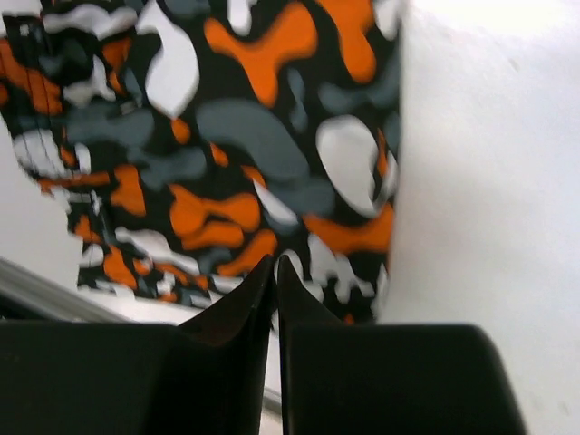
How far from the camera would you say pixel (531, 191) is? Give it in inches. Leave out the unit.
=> 7.6
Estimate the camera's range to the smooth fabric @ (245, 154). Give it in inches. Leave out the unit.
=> 9.1
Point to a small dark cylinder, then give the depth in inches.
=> small dark cylinder not visible
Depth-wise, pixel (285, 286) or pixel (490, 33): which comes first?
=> pixel (285, 286)
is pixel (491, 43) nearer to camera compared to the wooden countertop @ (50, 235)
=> not in this picture
